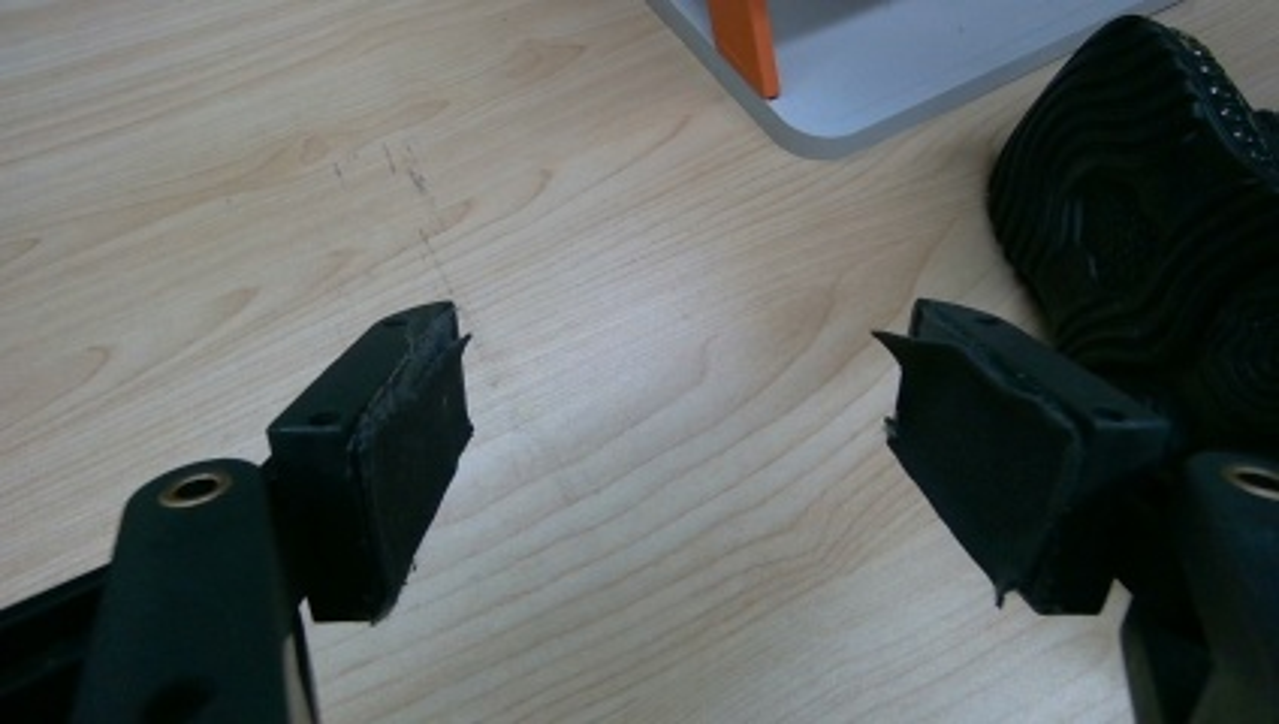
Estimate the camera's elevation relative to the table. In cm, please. 19.4
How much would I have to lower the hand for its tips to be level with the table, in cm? 10.1
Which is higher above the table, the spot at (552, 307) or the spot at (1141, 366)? spot at (1141, 366)
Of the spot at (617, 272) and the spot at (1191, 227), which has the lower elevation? spot at (617, 272)
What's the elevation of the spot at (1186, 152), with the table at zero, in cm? 6.8
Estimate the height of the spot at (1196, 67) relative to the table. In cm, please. 7.3
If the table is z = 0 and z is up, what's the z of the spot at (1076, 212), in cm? 3.7
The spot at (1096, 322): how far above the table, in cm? 3.3
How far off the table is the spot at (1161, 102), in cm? 6.8
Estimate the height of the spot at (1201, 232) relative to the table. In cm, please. 6.4
